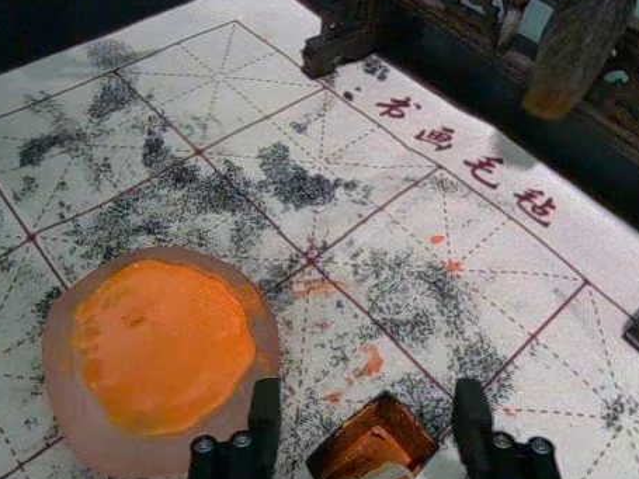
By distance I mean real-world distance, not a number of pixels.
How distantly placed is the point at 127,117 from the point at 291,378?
0.20m

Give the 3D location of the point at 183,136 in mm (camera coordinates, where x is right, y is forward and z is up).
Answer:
(-80, 330, 61)

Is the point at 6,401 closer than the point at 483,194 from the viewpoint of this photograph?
Yes

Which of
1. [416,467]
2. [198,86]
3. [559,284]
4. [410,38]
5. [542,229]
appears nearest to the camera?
[416,467]

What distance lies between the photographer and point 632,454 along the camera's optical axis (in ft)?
0.73

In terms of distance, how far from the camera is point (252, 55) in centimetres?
38.0

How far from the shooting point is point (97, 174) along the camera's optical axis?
1.013 feet

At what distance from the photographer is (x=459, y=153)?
0.33 meters

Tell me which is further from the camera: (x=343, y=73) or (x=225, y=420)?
(x=343, y=73)

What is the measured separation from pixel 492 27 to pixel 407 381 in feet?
0.63

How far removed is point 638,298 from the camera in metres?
0.27

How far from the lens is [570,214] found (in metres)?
0.30

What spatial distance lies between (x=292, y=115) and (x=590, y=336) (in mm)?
209

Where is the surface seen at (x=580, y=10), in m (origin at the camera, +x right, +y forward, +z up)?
(0.106, 0.217, 0.093)

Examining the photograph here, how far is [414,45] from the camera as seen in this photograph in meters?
0.39

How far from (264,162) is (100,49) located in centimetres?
15.6

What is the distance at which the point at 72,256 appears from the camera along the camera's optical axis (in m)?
0.28

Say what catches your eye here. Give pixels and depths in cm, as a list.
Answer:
- dish [69, 415]: 21.8 cm
- block [377, 453]: 18.7 cm
